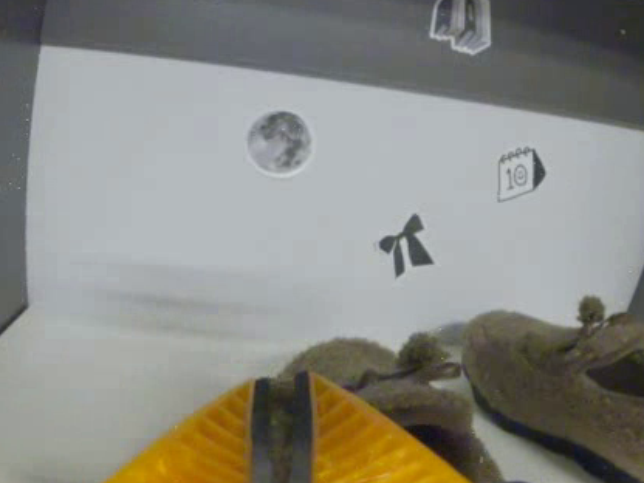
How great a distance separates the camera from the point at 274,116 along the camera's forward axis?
263 millimetres

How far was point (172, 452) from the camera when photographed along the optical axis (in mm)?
105

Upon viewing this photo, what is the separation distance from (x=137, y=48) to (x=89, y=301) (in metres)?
0.178

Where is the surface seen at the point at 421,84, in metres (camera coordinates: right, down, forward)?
(0.062, -0.103, 0.277)

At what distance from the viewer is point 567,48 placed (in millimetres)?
292

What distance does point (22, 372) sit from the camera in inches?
8.72

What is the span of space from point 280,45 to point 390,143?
92 mm

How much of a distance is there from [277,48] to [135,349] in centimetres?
22.2

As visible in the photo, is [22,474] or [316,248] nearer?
[22,474]

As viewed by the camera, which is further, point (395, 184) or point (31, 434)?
point (395, 184)

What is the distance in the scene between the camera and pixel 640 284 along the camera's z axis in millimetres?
388

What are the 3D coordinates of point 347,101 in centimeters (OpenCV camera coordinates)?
(1.5, -8.9, 26.9)

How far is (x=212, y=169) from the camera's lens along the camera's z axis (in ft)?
0.882

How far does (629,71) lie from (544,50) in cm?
9.8

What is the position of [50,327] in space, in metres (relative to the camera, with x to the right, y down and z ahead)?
(-0.167, 0.071, 0.278)

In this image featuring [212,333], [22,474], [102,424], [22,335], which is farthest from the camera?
[212,333]

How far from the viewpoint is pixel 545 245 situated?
1.181 feet

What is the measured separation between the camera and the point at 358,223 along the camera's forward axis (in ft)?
1.004

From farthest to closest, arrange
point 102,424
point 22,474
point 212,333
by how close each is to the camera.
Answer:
point 212,333
point 102,424
point 22,474

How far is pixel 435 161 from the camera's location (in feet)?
0.988

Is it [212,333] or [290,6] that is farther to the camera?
[212,333]

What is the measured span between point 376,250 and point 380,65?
130mm

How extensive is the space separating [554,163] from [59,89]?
330 millimetres
